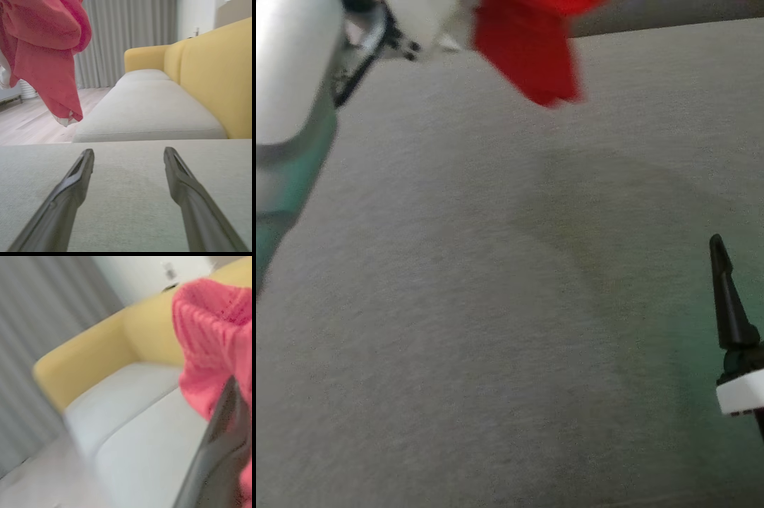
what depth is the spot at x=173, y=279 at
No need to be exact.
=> I'd estimate 7 feet.
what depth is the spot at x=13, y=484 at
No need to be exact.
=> I'd estimate 10 feet.
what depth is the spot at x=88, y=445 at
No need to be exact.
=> I'd estimate 6 feet.
